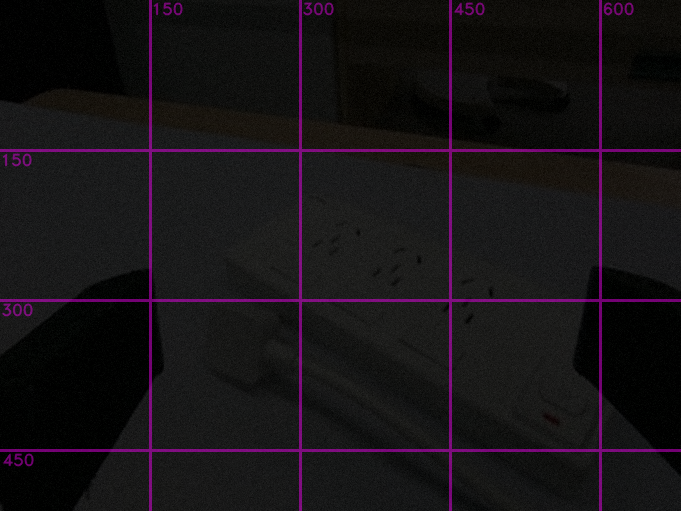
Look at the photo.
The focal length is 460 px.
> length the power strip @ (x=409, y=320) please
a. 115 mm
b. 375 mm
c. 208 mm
c
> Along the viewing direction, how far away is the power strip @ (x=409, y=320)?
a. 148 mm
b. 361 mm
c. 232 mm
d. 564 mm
c
